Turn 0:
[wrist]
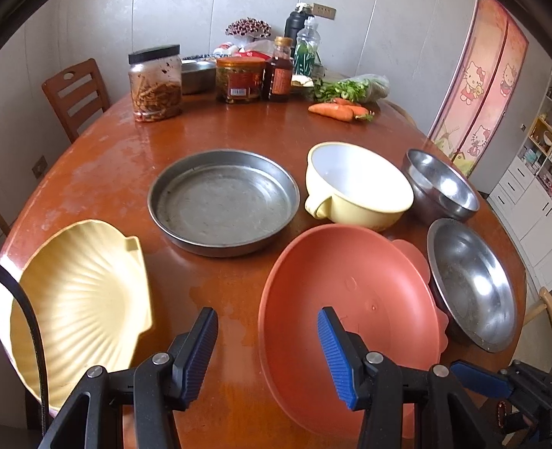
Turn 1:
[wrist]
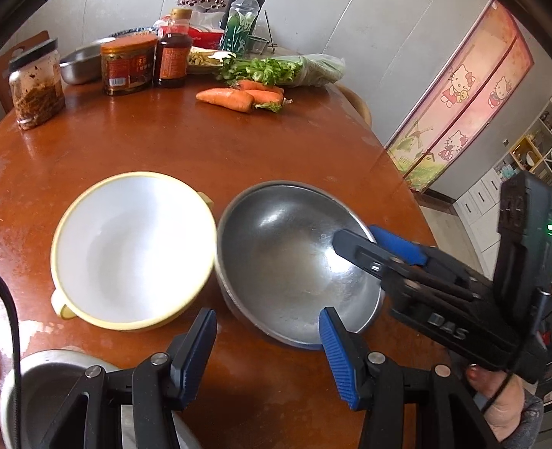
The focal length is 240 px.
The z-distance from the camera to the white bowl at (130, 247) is 157 millimetres.
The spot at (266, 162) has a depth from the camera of 280 millimetres.
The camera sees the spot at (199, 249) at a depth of 144 millimetres.
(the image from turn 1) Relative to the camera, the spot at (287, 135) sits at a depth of 335 millimetres.
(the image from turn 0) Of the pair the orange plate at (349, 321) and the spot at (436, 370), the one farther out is the orange plate at (349, 321).
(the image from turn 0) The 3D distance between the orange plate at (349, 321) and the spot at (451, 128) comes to 2049 millimetres.
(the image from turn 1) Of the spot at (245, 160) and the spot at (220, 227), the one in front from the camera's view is the spot at (220, 227).
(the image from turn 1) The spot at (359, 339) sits 86 millimetres from the camera.
